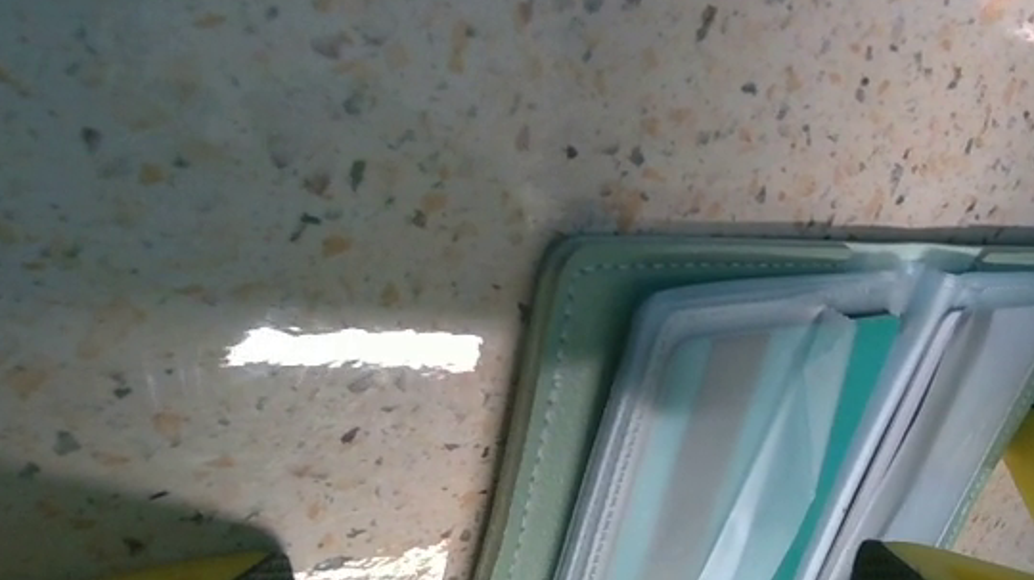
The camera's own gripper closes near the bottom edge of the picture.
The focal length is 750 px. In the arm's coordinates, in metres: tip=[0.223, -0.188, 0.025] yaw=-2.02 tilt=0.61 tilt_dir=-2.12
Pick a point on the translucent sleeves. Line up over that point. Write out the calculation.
Translucent sleeves: pixel (709, 477)
Where the gripper would land: (502, 502)
Gap right in the image ≈ 0.033 m
Gap up in the image ≈ -0.007 m (measured parallel to the ground, though from here the point appears above the landing spot)
Image right, in the arm's axes = (cos(yaw), sin(yaw)) = (cos(-2.02), sin(-2.02)) = (-0.434, -0.901)
Image up, in the arm's axes = (-sin(yaw), cos(yaw)) = (0.901, -0.434)
Move = gap right × image right + gap up × image up = 0.033 × (-0.434, -0.901) + (-0.007) × (0.901, -0.434) = (-0.021, -0.027) m
Target = tip + move = (0.223, -0.188) + (-0.021, -0.027) = (0.202, -0.215) m
Length of the move = √((-0.021)² + (-0.027)²) = 0.034 m
Lined up to begin with (within 0.02 m)? 0.034 ≥ 0.02, so no
